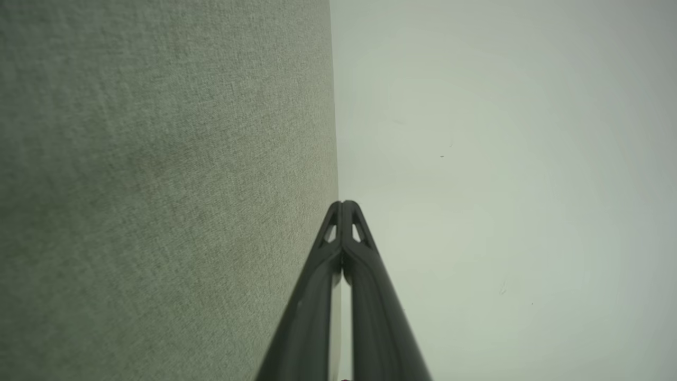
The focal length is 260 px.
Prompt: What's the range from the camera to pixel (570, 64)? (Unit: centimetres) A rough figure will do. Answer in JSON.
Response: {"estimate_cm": 37}

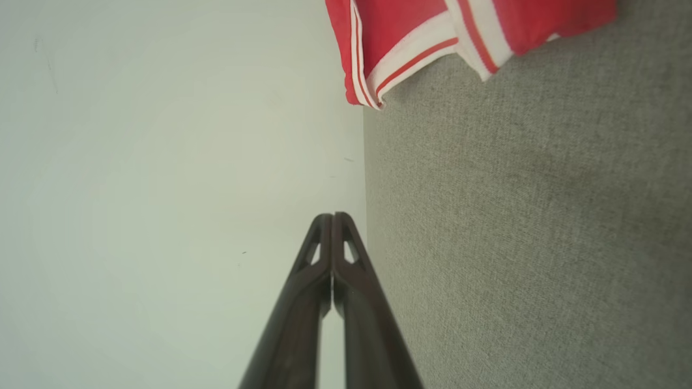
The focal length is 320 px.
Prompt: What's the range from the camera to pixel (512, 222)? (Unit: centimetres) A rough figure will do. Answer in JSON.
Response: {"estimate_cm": 22}

